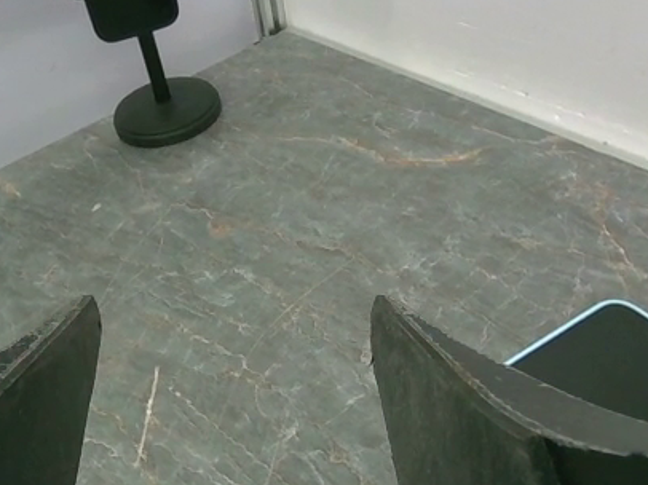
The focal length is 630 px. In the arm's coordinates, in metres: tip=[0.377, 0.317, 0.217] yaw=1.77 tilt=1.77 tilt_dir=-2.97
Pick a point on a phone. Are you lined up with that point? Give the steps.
Phone: pixel (618, 359)
Spot straight below the gripper: below the image
Offset right in the image ~ 0.177 m
Offset up in the image ~ 0.113 m
Image right, in the arm's axes = (cos(yaw), sin(yaw)) = (cos(1.77), sin(1.77)) = (-0.198, 0.980)
Image up, in the arm's axes = (-sin(yaw), cos(yaw)) = (-0.980, -0.198)
Move = offset right * image right + offset up * image up = 0.177 * (-0.198, 0.980) + 0.113 * (-0.980, -0.198) = (-0.146, 0.151) m
Target = tip + move = (0.377, 0.317) + (-0.146, 0.151) = (0.231, 0.468) m
Distance to move = sqrt((-0.146)**2 + 0.151**2) = 0.210 m
Lined up (within 0.02 m)? 0.210 >= 0.02, so no
